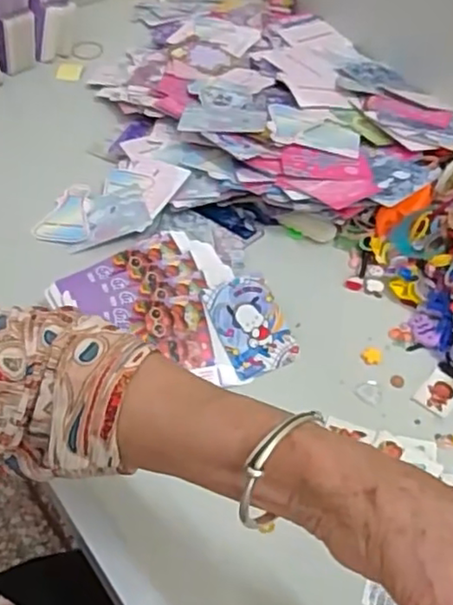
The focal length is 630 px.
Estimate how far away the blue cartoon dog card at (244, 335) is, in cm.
54.4
